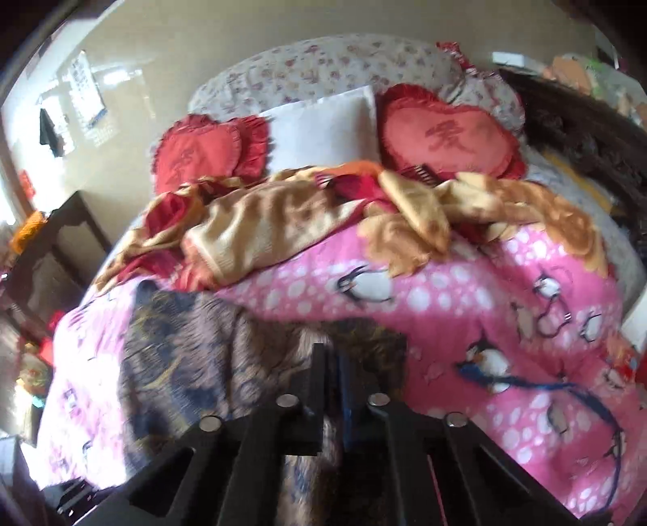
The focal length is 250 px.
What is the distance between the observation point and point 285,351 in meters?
0.147

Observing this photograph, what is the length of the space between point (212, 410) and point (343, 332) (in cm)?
9.7

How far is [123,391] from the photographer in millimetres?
130

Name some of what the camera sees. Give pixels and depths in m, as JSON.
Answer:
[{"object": "heart-shaped cushions", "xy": [445, 134], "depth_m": 0.479}]

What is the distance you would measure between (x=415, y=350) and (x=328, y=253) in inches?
5.22

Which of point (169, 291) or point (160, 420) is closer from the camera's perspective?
point (160, 420)

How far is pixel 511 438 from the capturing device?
128 millimetres

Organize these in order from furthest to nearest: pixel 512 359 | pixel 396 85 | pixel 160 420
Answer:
pixel 396 85 → pixel 512 359 → pixel 160 420

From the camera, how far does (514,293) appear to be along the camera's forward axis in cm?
23.0

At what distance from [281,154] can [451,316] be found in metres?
0.512

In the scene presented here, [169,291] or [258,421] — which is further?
[169,291]

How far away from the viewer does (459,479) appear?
0.043 meters

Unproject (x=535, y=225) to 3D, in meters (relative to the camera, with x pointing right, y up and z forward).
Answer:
(0.289, 0.084, 0.245)

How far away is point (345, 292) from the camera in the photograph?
0.698 ft

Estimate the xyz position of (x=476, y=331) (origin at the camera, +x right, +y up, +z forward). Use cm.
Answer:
(11.8, -3.5, 16.8)

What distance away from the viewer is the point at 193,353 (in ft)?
0.481

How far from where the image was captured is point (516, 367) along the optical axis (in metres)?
0.148

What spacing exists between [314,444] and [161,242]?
0.323 m
